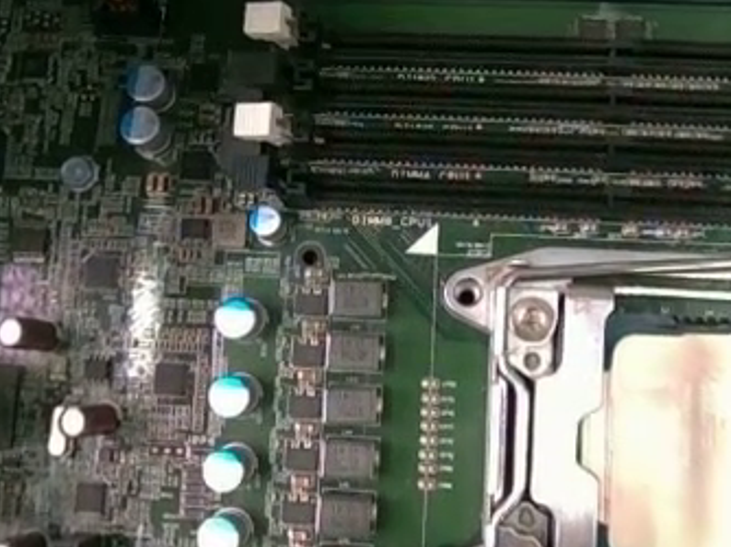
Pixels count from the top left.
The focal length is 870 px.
Prompt: Need depth of the motherboard at pixel [132, 370] from the camera.
Response: roughly 7.0 in

Prompt: how far away is the motherboard at pixel [132, 370] from point [530, 29]
Response: roughly 4.2 in

Prompt: I'd like to know the distance between point [36, 68] and point [408, 447].
Response: roughly 4.4 in

Prompt: Camera distance of point [408, 447]?
Response: roughly 6.7 in

Prompt: Less than 3 in between the lens and point [686, 491]?
Response: no

Prompt: Seen from the camera, which is farther off, point [268, 163] or point [36, 68]?
Response: point [36, 68]

Prompt: How far away from the viewer does point [594, 147] sit?
Response: roughly 6.8 in

Prompt: Give the depth of point [530, 29] relative to the camera.
Response: roughly 7.0 in

